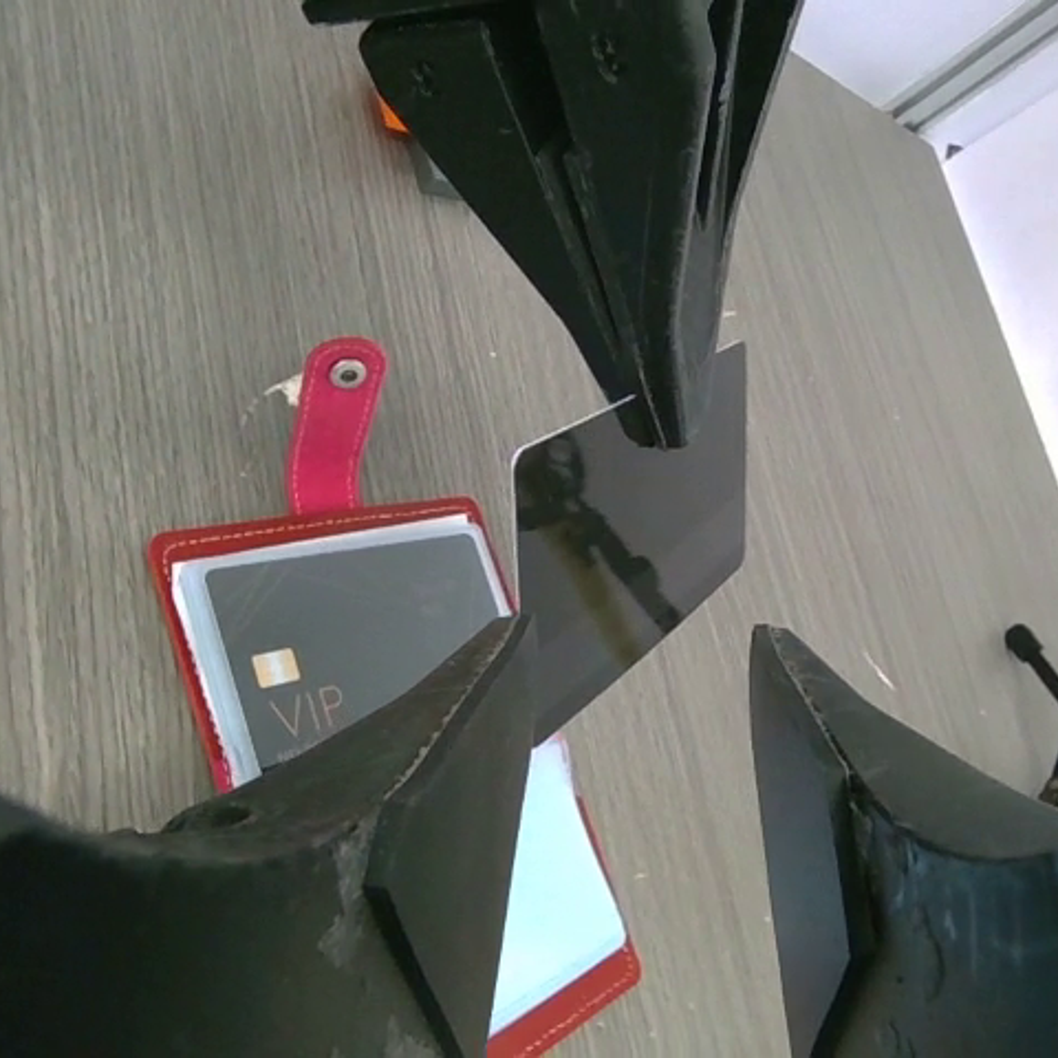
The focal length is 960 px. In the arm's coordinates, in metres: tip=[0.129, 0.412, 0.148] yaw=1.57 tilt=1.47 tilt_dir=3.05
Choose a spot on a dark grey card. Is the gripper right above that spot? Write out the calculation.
Dark grey card: at (344, 622)
Going straight down, the gripper lands at: (556, 675)
Offset right in the image ≈ 0.006 m, ignoring height (the point only appears left of the landing spot because of the viewpoint)
Offset up in the image ≈ 0.049 m
Image right, in the arm's axes = (cos(yaw), sin(yaw)) = (cos(1.57), sin(1.57)) = (0.001, 1.000)
Image up, in the arm's axes = (-sin(yaw), cos(yaw)) = (-1.000, 0.001)
Move = offset right × image right + offset up × image up = 0.006 × (0.001, 1.000) + 0.049 × (-1.000, 0.001) = (-0.049, 0.006) m
Target = tip + move = (0.129, 0.412) + (-0.049, 0.006) = (0.080, 0.418) m
Distance to move = √((-0.049)² + 0.006²) = 0.049 m
Lined up (within 0.02 m)? 0.049 ≥ 0.02, so no
